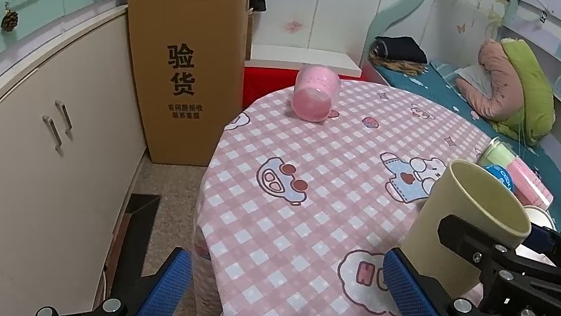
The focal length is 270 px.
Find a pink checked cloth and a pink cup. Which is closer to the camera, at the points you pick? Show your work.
Pink checked cloth: pixel (302, 206), depth ≈ 25.5 cm
Pink cup: pixel (319, 85), depth ≈ 33.2 cm
Depths: 25.5 < 33.2
Closer: pink checked cloth
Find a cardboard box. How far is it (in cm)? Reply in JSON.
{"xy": [187, 30], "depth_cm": 79.4}
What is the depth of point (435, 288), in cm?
7.9
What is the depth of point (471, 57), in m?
1.603
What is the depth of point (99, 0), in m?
0.620
